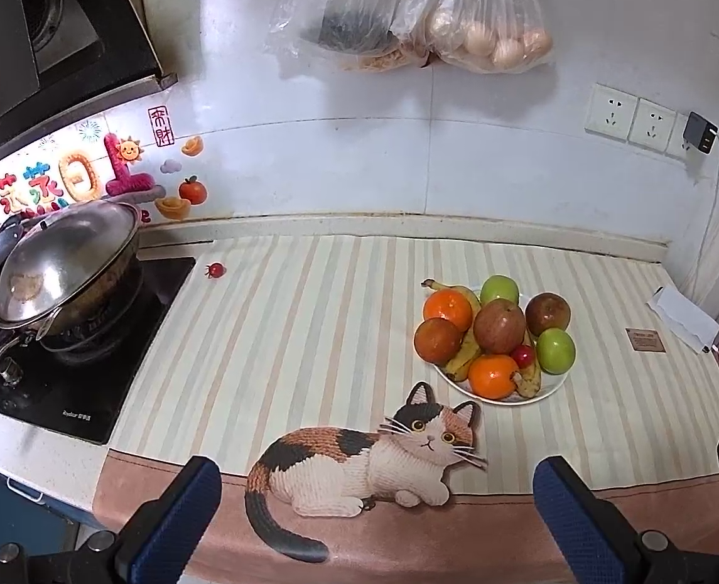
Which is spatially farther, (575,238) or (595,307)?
(575,238)

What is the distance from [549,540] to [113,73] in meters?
0.87

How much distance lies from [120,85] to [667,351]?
998mm

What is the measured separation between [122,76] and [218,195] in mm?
317

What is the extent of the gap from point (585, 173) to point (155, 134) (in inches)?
31.11

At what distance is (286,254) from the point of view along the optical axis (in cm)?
70.9

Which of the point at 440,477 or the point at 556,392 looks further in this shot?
the point at 556,392

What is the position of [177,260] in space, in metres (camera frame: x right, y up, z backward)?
(-0.370, 0.074, -0.726)

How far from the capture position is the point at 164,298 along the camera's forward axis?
64.2 centimetres

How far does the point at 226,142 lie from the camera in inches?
24.77

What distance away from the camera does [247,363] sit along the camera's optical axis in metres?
0.53

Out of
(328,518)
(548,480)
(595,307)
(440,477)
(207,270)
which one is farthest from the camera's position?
(207,270)

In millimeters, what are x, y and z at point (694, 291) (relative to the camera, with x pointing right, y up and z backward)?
(697, 33, -584)

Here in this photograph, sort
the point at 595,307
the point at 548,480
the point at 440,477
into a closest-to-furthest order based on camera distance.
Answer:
the point at 548,480 < the point at 440,477 < the point at 595,307

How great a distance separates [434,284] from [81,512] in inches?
24.57

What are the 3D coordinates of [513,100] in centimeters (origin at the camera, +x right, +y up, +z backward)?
(24.0, 31.7, -53.2)

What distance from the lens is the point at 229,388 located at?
1.629 ft

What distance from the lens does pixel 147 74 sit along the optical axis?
17.98 inches

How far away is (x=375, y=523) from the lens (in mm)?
354

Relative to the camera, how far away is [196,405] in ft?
1.57

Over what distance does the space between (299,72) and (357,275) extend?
357mm

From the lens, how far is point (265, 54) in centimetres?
51.6

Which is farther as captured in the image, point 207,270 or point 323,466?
point 207,270
